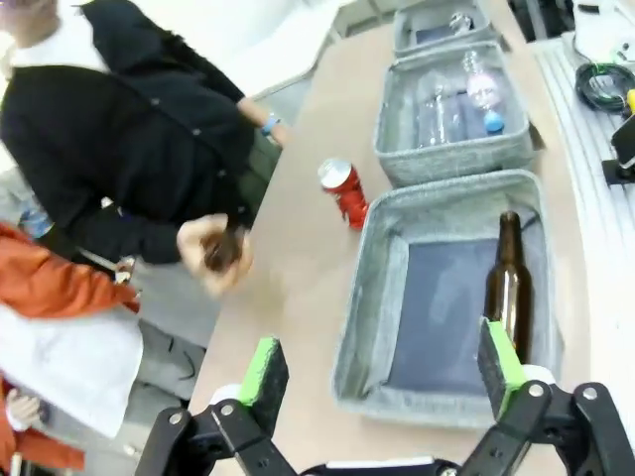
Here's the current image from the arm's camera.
- By what amount is the surface at (370, 45) deeper than the surface at (435, 405)?
- 57.3 centimetres
- By what amount is the surface at (141, 190) deeper than the surface at (413, 346)?
- 20.9 centimetres
- By what amount is the surface at (56, 256) deeper than the surface at (426, 154)?
- 31.8 centimetres
- depth of the surface at (108, 310)
- 81.9 centimetres
- In the actual world, the surface at (370, 45) is how far from the surface at (413, 346)?
- 86.8 centimetres
- Work out how far the surface at (435, 405) is from the surface at (56, 256).
- 91.9 centimetres
